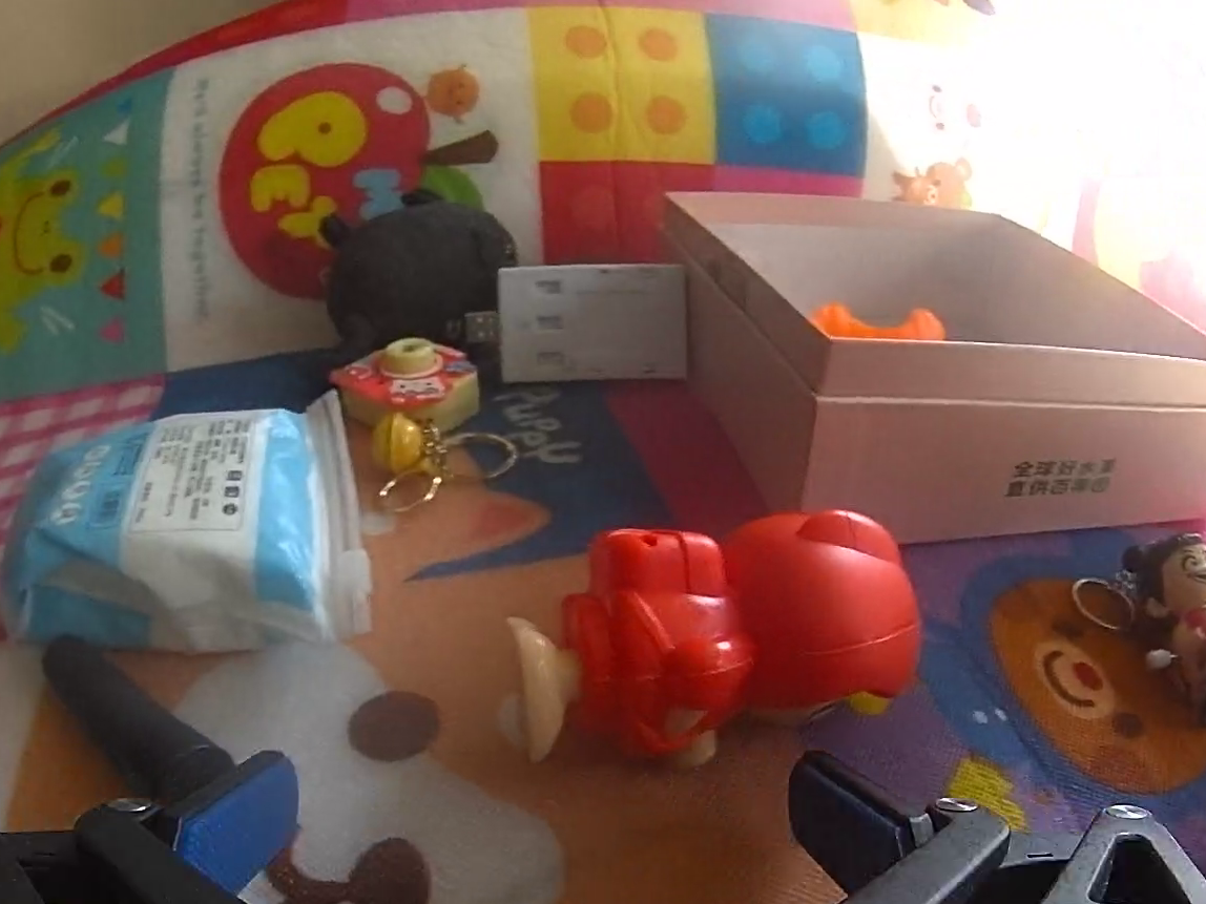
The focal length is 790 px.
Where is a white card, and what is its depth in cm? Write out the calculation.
Location: (593, 323)
Opposite edges: (575, 264), (578, 381)
Apparent span = √((578 - 575)² + (381 - 264)²) = 117 px
True span ≈ 4.9 cm
Depth = focal length × true span / apparent span = 790 × 4.9 / 117 = 33.1 cm
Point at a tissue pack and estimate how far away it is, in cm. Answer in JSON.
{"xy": [181, 526], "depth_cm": 18.7}
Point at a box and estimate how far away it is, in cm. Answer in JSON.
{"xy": [1011, 463], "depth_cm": 21.3}
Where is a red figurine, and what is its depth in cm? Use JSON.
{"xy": [737, 642], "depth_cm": 15.4}
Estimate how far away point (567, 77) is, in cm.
36.0
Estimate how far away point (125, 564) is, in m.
0.183
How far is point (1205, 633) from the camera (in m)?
0.162
